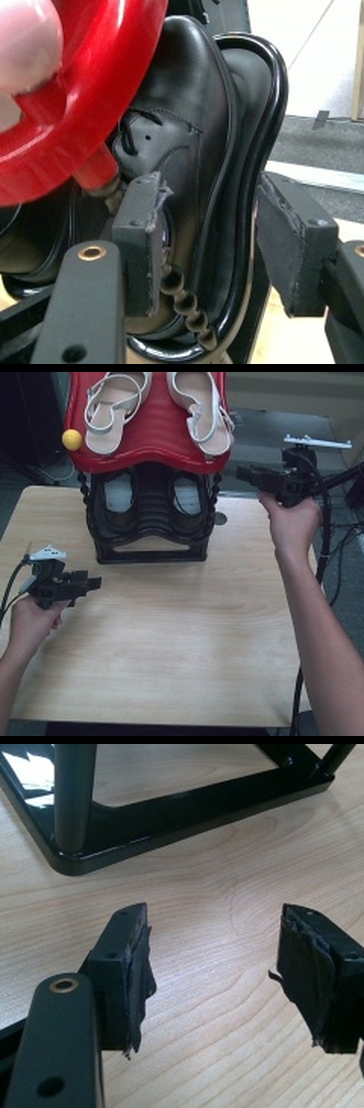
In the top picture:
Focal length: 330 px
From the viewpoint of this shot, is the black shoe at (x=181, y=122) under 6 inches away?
no
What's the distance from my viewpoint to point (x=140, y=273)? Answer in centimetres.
7.7
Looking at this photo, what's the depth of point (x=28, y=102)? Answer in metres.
0.102
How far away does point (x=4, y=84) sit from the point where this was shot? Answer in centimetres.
9.4
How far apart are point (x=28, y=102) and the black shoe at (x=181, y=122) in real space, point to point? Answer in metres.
0.153
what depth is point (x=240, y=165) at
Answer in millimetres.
274
